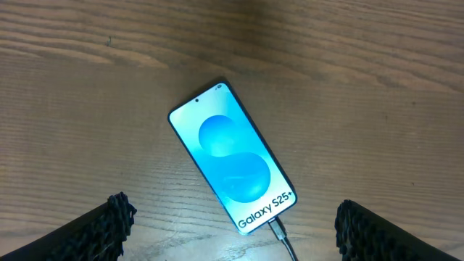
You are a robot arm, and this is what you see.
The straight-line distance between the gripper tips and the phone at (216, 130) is 16.0 cm.
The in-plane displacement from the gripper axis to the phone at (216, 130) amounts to 1.8 cm to the left and 3.8 cm down.
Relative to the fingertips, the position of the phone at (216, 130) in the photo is higher.
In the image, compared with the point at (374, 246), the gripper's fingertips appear higher.
